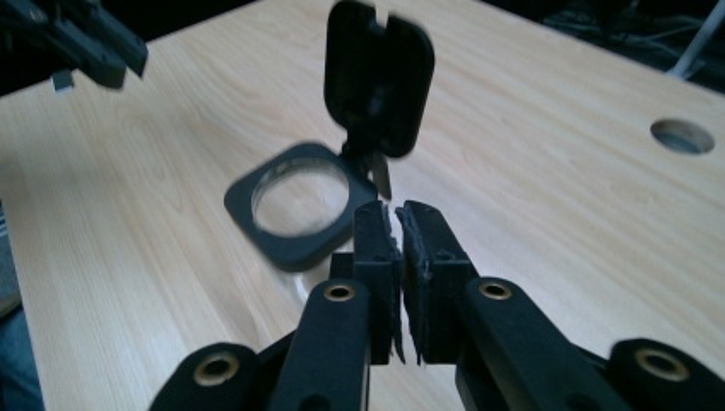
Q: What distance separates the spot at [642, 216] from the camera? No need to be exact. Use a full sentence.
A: The photo places the spot at [642, 216] at a depth of 29 cm.
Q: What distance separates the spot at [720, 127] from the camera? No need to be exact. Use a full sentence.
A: The photo places the spot at [720, 127] at a depth of 34 cm.
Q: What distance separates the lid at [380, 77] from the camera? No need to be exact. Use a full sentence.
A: The photo places the lid at [380, 77] at a depth of 19 cm.
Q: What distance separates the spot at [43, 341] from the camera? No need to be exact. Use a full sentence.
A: The photo places the spot at [43, 341] at a depth of 25 cm.
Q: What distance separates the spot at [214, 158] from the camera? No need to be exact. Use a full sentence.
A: The photo places the spot at [214, 158] at a depth of 36 cm.
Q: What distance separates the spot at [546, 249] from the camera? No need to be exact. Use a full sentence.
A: The photo places the spot at [546, 249] at a depth of 28 cm.
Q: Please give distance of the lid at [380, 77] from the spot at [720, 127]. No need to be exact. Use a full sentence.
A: From the lid at [380, 77] to the spot at [720, 127] it is 36 cm.
